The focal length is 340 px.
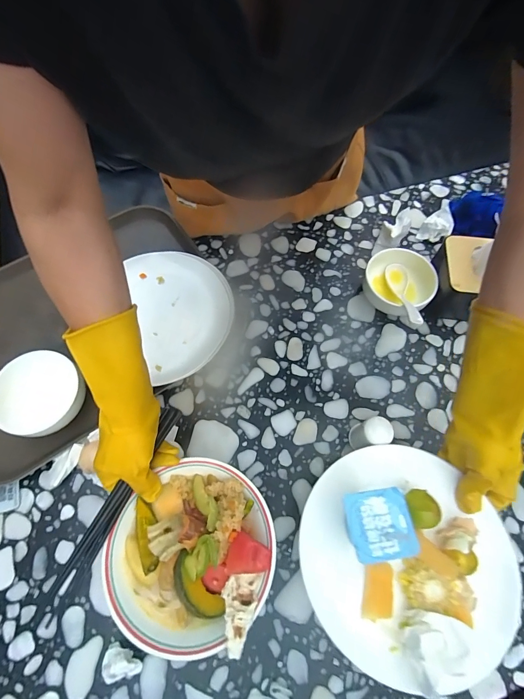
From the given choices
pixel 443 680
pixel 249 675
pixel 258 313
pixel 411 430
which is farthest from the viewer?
pixel 258 313

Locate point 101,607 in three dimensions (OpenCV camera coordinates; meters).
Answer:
(-0.195, 0.314, 0.413)

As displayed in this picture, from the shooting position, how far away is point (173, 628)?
1.208 ft

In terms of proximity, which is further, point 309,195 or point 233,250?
point 233,250

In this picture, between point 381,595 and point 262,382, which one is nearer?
point 381,595

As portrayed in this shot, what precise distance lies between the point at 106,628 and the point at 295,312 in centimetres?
49.8

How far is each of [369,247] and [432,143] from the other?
645 millimetres

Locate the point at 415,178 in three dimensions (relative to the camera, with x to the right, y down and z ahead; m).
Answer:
(0.464, -0.516, 1.026)

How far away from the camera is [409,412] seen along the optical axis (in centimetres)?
51.1

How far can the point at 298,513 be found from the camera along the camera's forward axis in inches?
17.95

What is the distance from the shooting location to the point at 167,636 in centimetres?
36.4

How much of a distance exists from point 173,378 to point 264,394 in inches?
5.44

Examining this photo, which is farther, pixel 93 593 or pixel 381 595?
pixel 93 593

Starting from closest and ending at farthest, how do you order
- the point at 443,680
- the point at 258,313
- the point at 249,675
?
1. the point at 443,680
2. the point at 249,675
3. the point at 258,313

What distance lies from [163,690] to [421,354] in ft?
1.82

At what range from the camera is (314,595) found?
0.35 meters

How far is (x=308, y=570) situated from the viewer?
0.36 m

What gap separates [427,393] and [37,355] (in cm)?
58.3

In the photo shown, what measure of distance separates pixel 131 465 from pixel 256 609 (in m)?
0.20

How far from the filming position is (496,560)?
363 millimetres

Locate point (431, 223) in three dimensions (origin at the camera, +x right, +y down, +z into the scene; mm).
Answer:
(311, -232, 624)

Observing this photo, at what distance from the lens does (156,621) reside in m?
0.37

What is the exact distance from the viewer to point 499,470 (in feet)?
1.16
